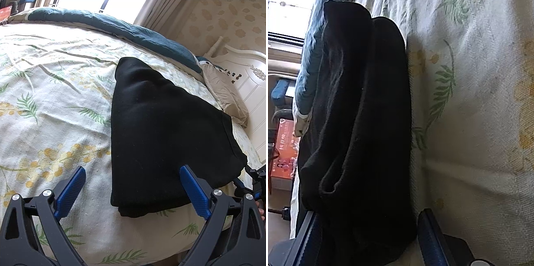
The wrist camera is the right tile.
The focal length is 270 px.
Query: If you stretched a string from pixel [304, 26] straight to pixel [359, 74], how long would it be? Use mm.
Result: ~2200 millimetres
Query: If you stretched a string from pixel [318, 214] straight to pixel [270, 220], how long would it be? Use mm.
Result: ~2347 millimetres
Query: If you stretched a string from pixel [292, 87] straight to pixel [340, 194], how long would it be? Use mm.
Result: ~2245 millimetres
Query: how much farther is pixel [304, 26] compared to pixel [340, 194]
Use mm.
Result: ~1904 millimetres
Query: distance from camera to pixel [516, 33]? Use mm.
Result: ~101 millimetres
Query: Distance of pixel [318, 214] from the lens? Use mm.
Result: ~121 millimetres
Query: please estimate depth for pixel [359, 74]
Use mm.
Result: ~156 millimetres
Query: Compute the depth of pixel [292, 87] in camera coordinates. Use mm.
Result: ~2137 millimetres
